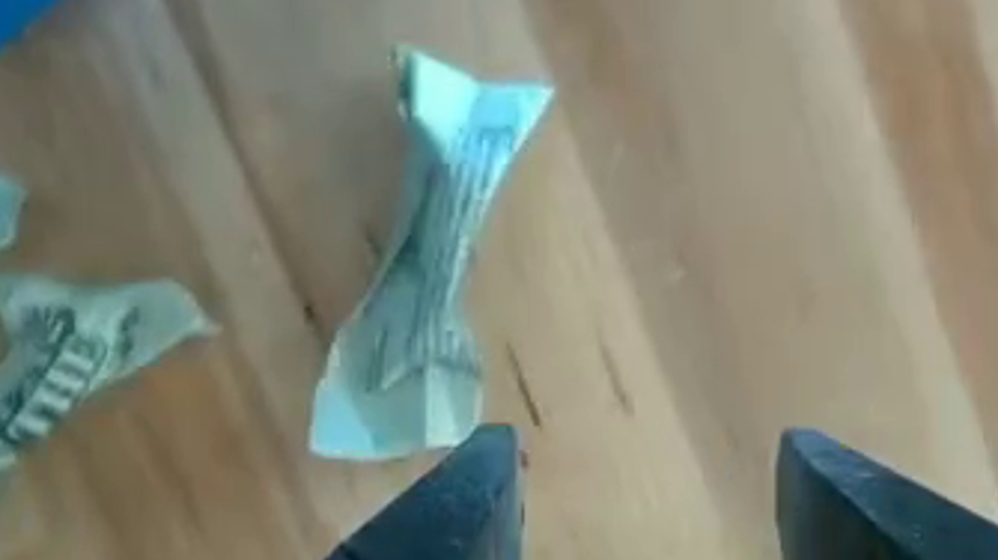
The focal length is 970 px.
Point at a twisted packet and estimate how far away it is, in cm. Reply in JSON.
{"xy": [427, 266], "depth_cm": 13.5}
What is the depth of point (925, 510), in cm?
8.3
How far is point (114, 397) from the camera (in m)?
0.141
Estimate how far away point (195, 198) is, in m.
0.137
